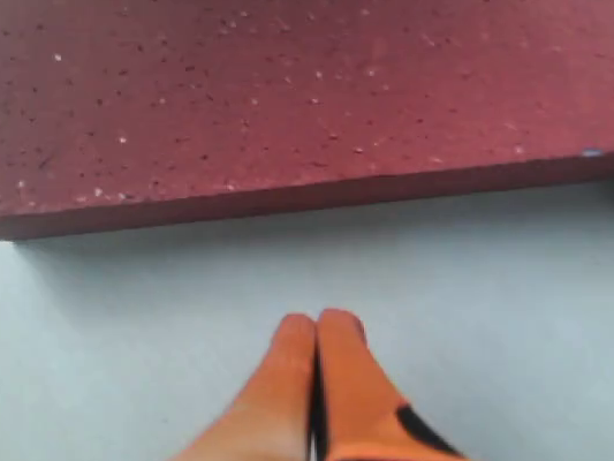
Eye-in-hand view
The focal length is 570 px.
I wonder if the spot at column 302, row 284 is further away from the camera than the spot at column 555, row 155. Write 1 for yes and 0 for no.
1

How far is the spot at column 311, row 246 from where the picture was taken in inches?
I'd say 8.0in.

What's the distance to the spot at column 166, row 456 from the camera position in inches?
The camera is 7.8in from the spot at column 166, row 456.

